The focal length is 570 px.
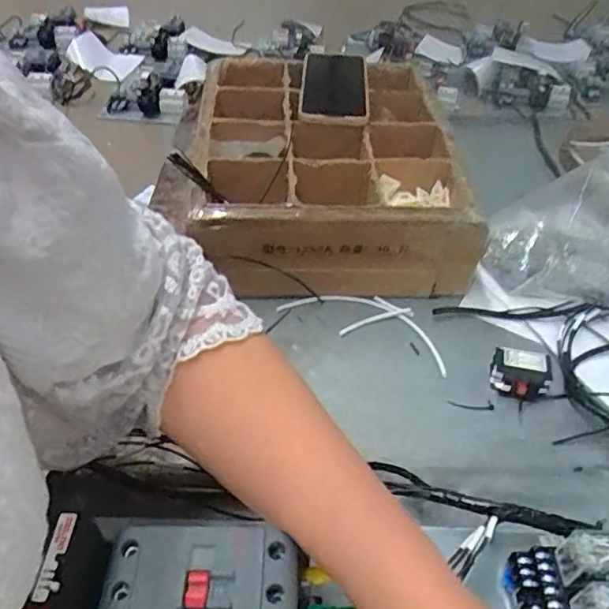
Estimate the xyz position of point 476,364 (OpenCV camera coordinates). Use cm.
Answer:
(15.6, 5.5, 51.9)

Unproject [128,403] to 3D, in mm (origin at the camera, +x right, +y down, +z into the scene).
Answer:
(-96, 54, 315)

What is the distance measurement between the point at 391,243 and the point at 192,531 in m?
0.327

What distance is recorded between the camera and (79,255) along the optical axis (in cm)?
23.8

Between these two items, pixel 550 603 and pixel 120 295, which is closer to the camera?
pixel 120 295

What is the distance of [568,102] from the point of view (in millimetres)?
2297

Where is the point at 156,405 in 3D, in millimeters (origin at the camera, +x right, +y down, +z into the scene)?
(-80, 55, 311)

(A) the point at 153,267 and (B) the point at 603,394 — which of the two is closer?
(A) the point at 153,267

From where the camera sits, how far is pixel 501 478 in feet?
1.470

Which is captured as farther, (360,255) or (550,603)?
(360,255)

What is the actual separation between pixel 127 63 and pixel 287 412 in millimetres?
2310

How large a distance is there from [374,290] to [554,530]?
267mm

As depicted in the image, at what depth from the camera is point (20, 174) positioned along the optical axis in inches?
8.59

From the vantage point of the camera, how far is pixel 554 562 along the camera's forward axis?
0.360m

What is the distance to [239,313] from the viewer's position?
325 millimetres

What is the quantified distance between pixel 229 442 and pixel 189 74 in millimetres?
2091

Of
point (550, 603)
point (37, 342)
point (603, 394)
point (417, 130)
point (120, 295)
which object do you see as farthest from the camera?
point (417, 130)

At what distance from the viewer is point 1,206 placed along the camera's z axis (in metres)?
0.217

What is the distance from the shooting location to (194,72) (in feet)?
6.935

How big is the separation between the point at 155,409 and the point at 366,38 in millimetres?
2465

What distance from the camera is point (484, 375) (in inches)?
20.11

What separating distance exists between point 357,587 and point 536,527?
185 millimetres

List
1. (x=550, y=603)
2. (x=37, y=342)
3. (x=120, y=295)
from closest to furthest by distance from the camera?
(x=37, y=342) < (x=120, y=295) < (x=550, y=603)
